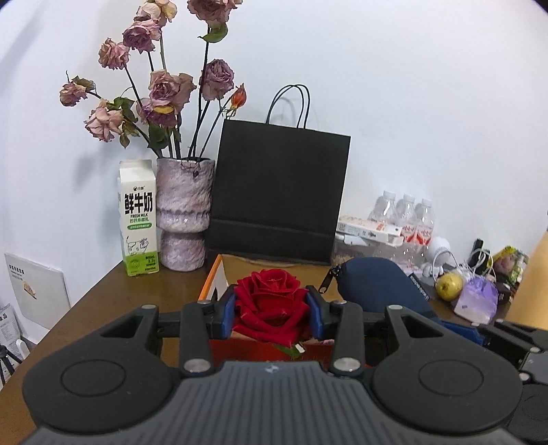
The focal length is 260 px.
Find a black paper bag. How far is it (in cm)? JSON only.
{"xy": [278, 184], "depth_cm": 49.1}
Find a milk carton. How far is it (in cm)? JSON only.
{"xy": [137, 179], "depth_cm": 43.6}
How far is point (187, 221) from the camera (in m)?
0.491
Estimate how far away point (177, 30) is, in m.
0.476
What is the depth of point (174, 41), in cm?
48.5
